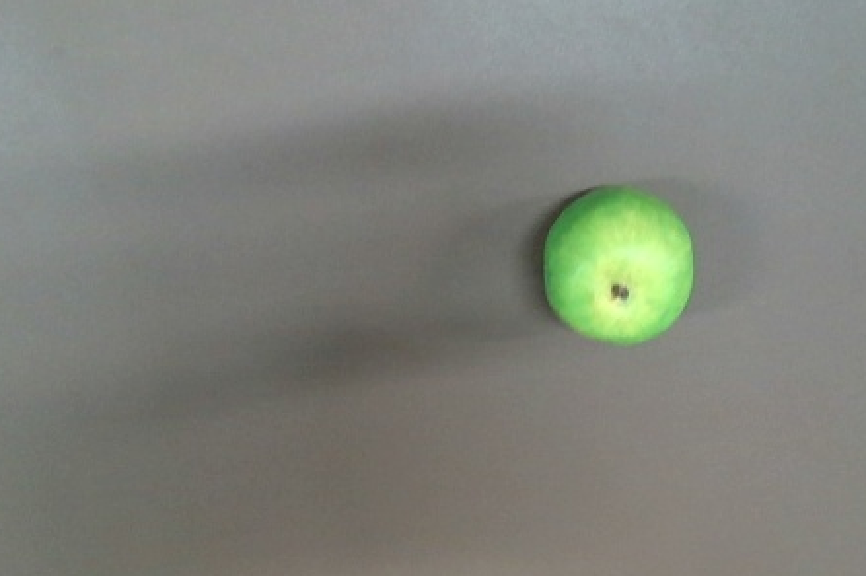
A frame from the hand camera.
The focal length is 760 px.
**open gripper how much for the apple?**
The apple: about 7.6 cm.

